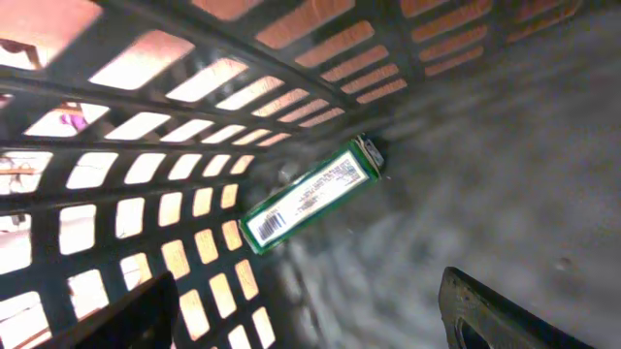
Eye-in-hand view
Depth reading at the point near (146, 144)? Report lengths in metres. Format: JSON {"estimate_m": 0.129}
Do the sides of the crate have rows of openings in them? Yes, they do
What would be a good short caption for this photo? Small box in a black crate
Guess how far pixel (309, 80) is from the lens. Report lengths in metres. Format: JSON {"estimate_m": 0.122}
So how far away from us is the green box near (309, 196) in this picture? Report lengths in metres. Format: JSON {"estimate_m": 0.179}
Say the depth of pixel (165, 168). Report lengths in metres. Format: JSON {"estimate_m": 0.154}
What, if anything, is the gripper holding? The gripper doesn't appear to be holding anything.
